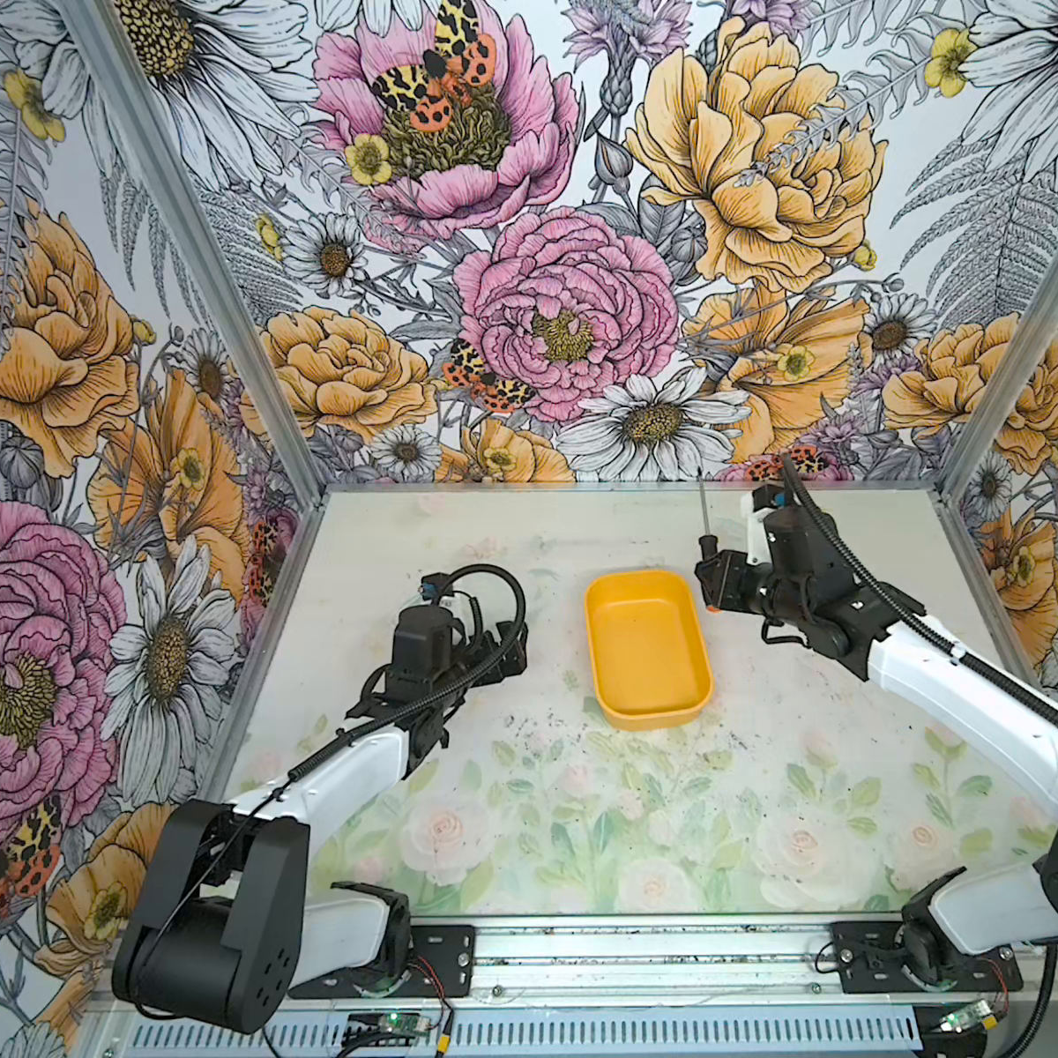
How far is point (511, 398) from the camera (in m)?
1.13
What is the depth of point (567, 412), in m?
1.15
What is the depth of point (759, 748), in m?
0.92
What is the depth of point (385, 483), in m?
1.28
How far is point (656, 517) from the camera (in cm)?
121.4
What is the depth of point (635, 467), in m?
1.25
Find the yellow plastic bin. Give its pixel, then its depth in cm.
(648, 653), 99.7 cm
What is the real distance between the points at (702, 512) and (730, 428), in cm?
36.6
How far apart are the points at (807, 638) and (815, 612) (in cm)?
2.8
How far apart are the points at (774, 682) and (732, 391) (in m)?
0.48
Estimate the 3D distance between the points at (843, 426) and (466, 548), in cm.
69.6
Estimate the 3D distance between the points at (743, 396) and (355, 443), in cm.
69.0
